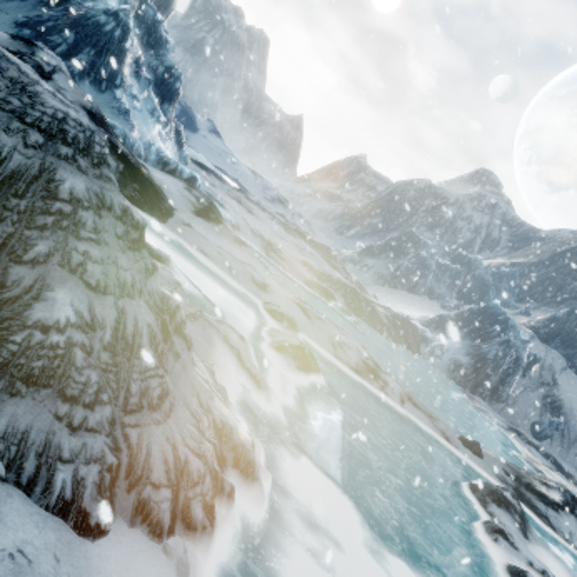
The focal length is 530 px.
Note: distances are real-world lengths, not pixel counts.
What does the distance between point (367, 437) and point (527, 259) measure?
55.2 meters

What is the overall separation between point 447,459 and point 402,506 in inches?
183

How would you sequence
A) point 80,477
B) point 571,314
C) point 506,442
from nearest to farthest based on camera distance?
point 80,477
point 506,442
point 571,314

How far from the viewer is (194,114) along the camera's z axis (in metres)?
68.3

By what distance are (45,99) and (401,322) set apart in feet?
89.0

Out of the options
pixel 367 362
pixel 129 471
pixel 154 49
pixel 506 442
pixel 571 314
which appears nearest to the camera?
pixel 129 471

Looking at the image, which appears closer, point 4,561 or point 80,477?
point 4,561

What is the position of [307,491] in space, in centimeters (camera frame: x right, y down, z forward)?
(20, 189, 542)

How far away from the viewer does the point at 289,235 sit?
3412cm

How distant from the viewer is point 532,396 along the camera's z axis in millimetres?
35871

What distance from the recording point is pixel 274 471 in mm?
5460

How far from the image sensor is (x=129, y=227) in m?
4.26

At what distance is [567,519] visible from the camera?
43.6ft

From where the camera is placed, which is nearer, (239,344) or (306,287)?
(239,344)

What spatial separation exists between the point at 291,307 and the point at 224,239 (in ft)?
7.79

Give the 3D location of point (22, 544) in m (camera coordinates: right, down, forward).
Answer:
(-1.11, 1.05, 2.47)

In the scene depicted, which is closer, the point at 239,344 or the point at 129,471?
the point at 129,471

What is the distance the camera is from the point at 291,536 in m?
4.64

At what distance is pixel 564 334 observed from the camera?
40.6 metres

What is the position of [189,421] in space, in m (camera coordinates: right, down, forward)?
(-0.70, 0.92, 4.04)

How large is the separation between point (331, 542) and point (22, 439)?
3.10 metres

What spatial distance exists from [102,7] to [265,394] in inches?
538

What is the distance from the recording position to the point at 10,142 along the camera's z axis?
11.4ft
